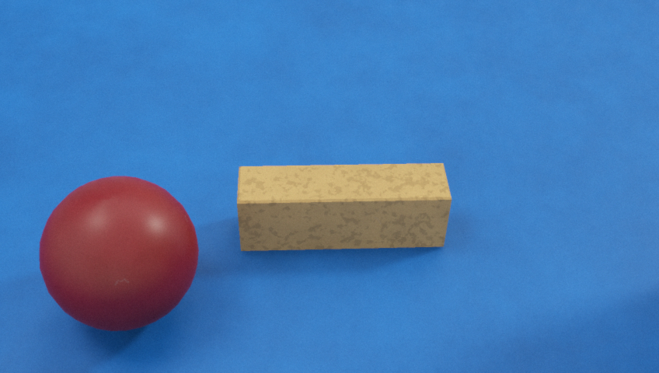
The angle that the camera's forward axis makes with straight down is 47 deg.
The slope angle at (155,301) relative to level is 90 deg.
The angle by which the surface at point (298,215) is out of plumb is 0 deg.
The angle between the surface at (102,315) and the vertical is 0 deg.
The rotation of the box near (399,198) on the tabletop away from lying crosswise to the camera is 3 deg.
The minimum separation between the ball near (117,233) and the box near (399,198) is 2.0 centimetres.
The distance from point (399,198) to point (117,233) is 11.2 centimetres.
